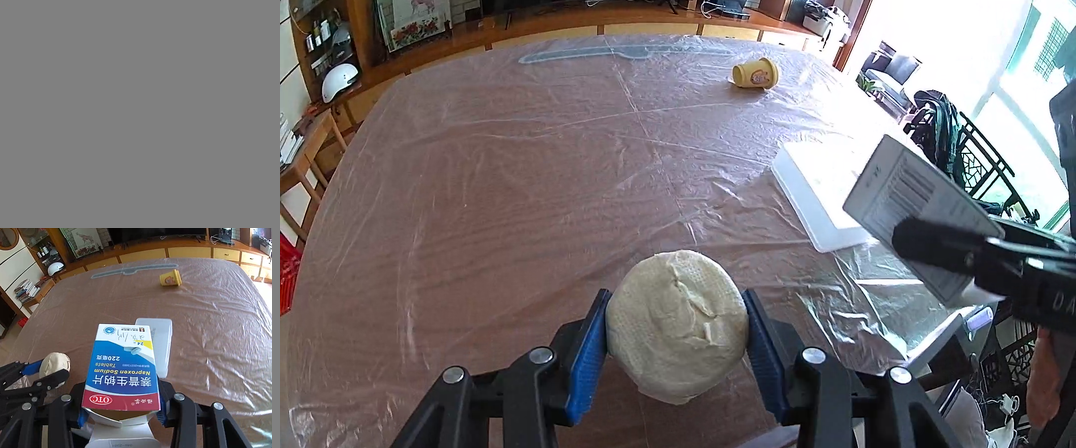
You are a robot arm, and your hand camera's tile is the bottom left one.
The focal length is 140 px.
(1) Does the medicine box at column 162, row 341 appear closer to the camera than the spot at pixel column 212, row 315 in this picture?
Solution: Yes
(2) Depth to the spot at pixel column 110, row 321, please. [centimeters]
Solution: Depth: 25.2 cm.
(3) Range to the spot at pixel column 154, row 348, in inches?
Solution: Its depth is about 6.7 in.
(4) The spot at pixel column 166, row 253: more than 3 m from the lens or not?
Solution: No
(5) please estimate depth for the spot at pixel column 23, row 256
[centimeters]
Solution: I'd estimate 125.6 cm.
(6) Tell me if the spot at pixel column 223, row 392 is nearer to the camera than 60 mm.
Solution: No
